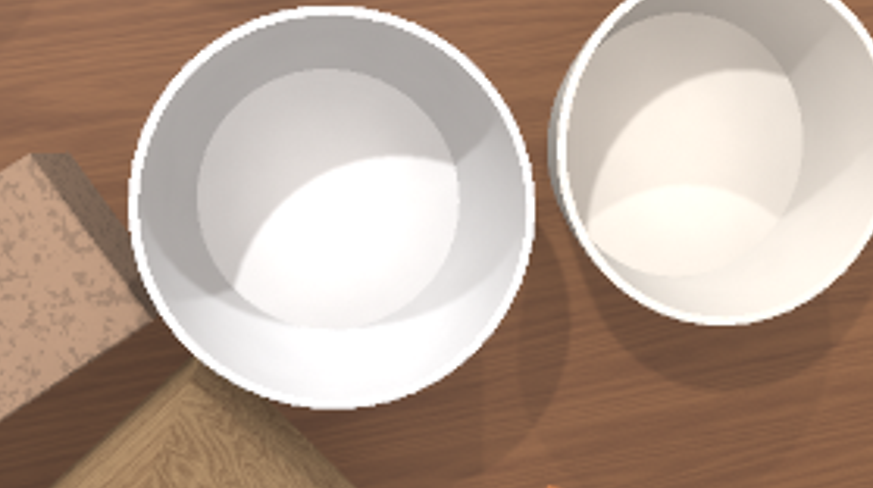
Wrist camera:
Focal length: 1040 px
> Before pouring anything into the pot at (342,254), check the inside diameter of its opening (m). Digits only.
0.107
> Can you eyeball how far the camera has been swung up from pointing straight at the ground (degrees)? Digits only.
9
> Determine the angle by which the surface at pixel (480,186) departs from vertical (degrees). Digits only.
15
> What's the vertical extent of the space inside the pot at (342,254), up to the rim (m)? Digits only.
0.060
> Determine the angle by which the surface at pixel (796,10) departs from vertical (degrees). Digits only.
9
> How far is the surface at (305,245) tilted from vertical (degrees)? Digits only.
90
